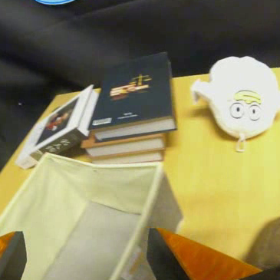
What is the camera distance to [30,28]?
0.736m

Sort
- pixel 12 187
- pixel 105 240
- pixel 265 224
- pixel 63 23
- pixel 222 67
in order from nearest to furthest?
pixel 265 224, pixel 105 240, pixel 222 67, pixel 12 187, pixel 63 23

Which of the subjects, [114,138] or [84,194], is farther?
[114,138]

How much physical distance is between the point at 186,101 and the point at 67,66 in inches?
17.99

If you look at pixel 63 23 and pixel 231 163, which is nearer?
pixel 231 163

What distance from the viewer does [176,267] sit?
10.3 cm

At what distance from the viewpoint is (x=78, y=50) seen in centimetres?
78.9

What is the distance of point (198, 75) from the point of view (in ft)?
2.390

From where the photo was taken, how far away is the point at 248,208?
0.374 m

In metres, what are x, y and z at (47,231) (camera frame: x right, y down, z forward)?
(-0.140, 0.169, 0.357)

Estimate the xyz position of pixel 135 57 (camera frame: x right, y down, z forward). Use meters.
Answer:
(-0.006, -0.309, 0.786)

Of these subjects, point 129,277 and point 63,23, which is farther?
point 63,23

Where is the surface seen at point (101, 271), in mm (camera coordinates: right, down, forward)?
(-49, 243, 349)

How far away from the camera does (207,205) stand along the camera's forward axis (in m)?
0.410

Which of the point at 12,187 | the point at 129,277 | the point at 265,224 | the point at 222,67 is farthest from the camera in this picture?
the point at 12,187

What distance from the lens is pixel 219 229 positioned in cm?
36.6

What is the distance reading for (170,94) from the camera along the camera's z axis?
475 millimetres

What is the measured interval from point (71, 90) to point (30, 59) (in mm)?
210

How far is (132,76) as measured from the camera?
58.2 centimetres

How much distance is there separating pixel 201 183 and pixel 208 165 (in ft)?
0.158

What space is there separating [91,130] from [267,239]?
0.369m

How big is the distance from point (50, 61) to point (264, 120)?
727mm

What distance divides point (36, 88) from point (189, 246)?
965mm
